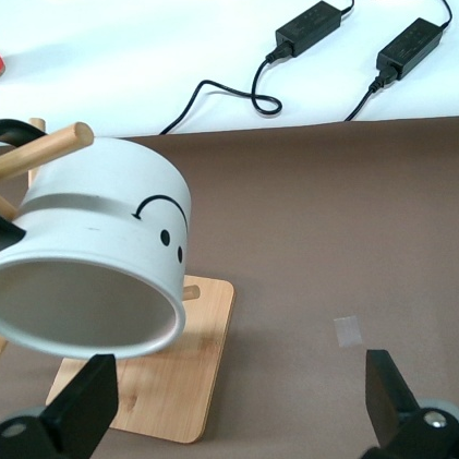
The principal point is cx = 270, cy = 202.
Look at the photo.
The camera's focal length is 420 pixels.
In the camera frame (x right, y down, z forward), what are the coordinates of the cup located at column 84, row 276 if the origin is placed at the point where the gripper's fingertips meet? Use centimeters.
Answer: (-8.8, -2.3, 5.8)
